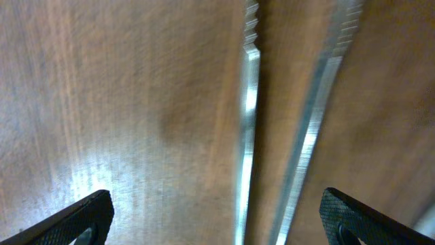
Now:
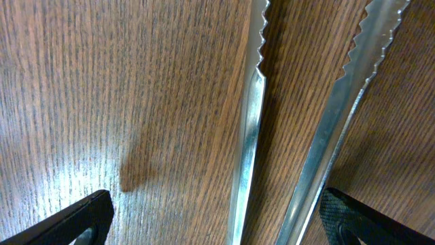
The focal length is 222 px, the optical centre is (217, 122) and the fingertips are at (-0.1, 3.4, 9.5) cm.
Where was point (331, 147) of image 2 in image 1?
[317, 112]
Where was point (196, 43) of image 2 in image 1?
[196, 30]
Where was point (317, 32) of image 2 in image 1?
[298, 14]
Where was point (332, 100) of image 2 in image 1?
[314, 71]
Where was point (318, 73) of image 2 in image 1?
[302, 48]
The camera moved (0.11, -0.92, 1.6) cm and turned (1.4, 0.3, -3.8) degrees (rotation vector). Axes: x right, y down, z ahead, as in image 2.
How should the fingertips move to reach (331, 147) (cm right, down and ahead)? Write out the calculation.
Match in image 1: (317, 112)
Lens distortion: small
Corrected for the turn = (317, 112) rotated by (-1.4, -0.3, 3.8) degrees = (316, 124)
Disparity in y = 124 - 147 = -23 px
Pixels from centre = 124 - 122 = 2 px
Depth = (focal length * move down - pixels from centre * move ahead) / disparity = (222 * (-0.92) - 2 * 1.6) / (-23) = (-204.24 - 3.2) / (-23) = -207.44 / (-23) = 9.0 cm
Right of the camera = (x - centre x) * depth / focal length = (331 - 217) * 9.0 / 222 = 4.6 cm
Down from the camera = (y - centre y) * depth / focal length = (147 - 122) * 9.0 / 222 = 1.0 cm
From the fingertips = (right, down, depth) - fingertips = (4.6, 1.0, 9.0) - (-0.1, 3.4, 9.5) = (4.7, -2.4, -0.5) cm
Between the fingers? no
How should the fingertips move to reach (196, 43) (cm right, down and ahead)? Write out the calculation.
Match in image 1: (196, 30)
Lens distortion: small
Corrected for the turn = (196, 30) rotated by (-1.4, -0.3, 3.8) degrees = (201, 35)
Disparity in y = 35 - 43 = -8 px, too small to triangulate
Depth ≈ 8.0 cm
Right of the camera = (x - centre x) * depth / focal length = (196 - 217) * 8.0 / 222 = -0.8 cm
Down from the camera = (y - centre y) * depth / focal length = (43 - 122) * 8.0 / 222 = -2.8 cm
From the fingertips = (right, down, depth) - fingertips = (-0.8, -2.8, 8.0) - (-0.1, 3.4, 9.5) = (-0.7, -6.2, -1.5) cm
Between the fingers? no
